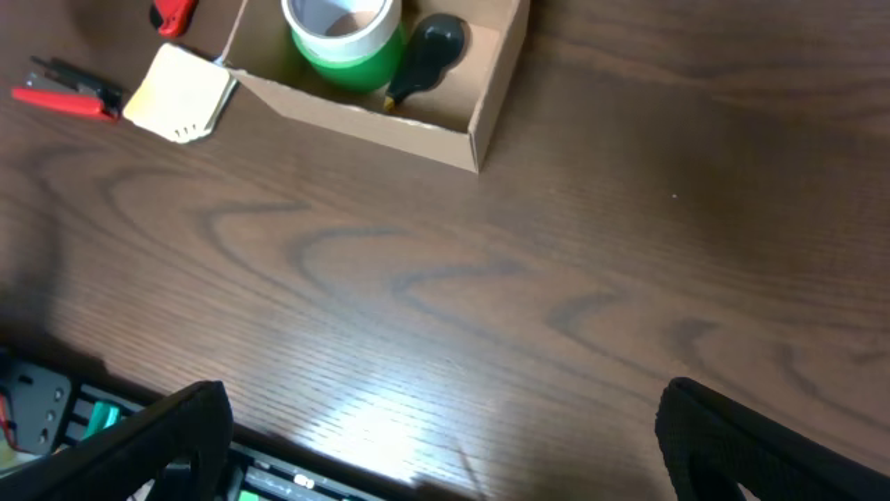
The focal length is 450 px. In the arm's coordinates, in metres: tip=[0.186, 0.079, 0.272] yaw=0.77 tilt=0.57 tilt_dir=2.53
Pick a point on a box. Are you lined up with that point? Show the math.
Box: pixel (257, 56)
Going straight down, the gripper lands at: (483, 335)
Error right in the picture ≈ -0.169 m
Error up in the picture ≈ 0.214 m
Picture right, in the arm's axes = (cos(yaw), sin(yaw)) = (cos(0.77), sin(0.77)) = (0.718, 0.696)
Picture up, in the arm's axes = (-sin(yaw), cos(yaw)) = (-0.696, 0.718)
Move = error right · picture right + error up · picture up = -0.169 · (0.718, 0.696) + 0.214 · (-0.696, 0.718) = (-0.270, 0.036) m
Goal = tip + move = (0.186, 0.079) + (-0.270, 0.036) = (-0.084, 0.115) m
Distance to move = √((-0.270)² + 0.036²) = 0.272 m
Lined up (within 0.02 m)? 0.272 ≥ 0.02, so no
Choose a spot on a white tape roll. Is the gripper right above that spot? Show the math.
White tape roll: pixel (344, 49)
Going straight down, the gripper lands at: (483, 335)
Error right in the picture ≈ -0.091 m
Error up in the picture ≈ 0.199 m
Picture right, in the arm's axes = (cos(yaw), sin(yaw)) = (cos(0.77), sin(0.77)) = (0.718, 0.696)
Picture up, in the arm's axes = (-sin(yaw), cos(yaw)) = (-0.696, 0.718)
Move = error right · picture right + error up · picture up = -0.091 · (0.718, 0.696) + 0.199 · (-0.696, 0.718) = (-0.204, 0.080) m
Goal = tip + move = (0.186, 0.079) + (-0.204, 0.080) = (-0.018, 0.159) m
Distance to move = √((-0.204)² + 0.080²) = 0.219 m
Lined up (within 0.02 m)? 0.219 ≥ 0.02, so no
